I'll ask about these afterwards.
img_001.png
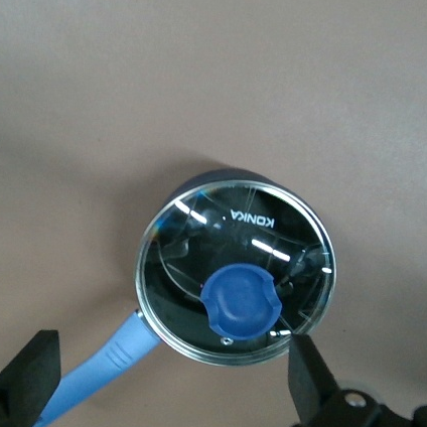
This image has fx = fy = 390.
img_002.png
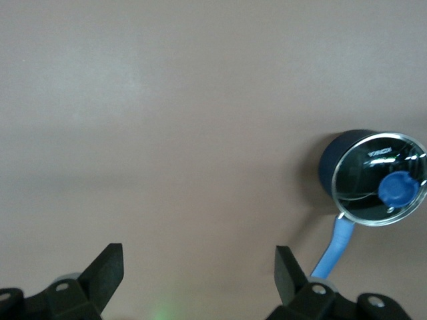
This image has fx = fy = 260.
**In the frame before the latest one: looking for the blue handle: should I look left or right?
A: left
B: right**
A

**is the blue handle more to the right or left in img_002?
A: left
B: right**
B

